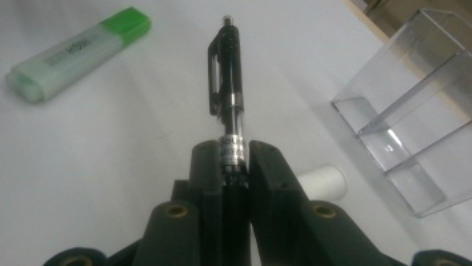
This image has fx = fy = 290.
The highlighter at [79, 50] and the pen at [226, 70]: distance? Round it. Use a full sentence.
=> Measured point to point, the highlighter at [79, 50] and the pen at [226, 70] are 12 cm apart.
Does a 5 cm opening suffice to grasp the highlighter at [79, 50] across its width? Write 1 for yes and 0 for no.
=> 1
Tell me which of the highlighter at [79, 50] and the pen at [226, 70] sits nearer to the lens. Use a full sentence.
=> Of the highlighter at [79, 50] and the pen at [226, 70], the lower depth value goes to the pen.
Let me know the depth of the organizer at [418, 118]. Round it. Use a full sentence.
=> The camera sees the organizer at [418, 118] at a depth of 22 cm.
